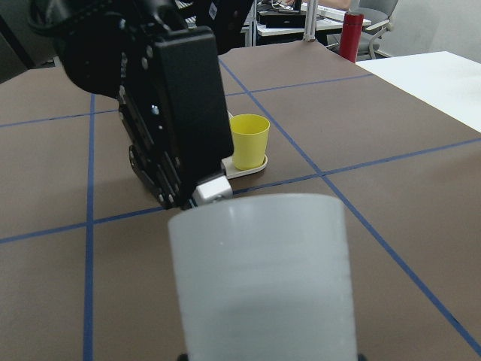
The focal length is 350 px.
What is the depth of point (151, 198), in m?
0.578
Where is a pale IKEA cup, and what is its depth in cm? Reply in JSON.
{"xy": [263, 276], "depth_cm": 13.1}
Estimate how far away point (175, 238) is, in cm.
15.7
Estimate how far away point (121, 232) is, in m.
0.515
